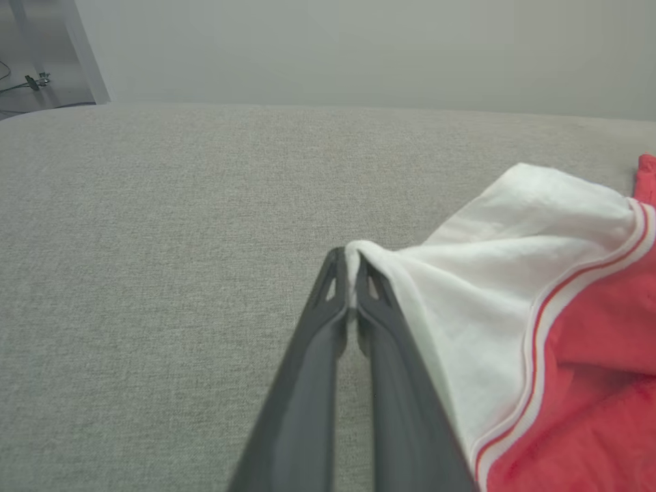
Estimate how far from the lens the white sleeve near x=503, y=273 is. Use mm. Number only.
129
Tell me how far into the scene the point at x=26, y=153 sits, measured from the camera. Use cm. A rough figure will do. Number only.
30
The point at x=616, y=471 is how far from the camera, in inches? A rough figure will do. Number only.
6
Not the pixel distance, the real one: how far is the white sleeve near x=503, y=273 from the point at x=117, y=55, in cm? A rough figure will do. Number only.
69
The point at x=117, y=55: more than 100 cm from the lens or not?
no
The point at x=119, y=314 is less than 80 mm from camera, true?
no
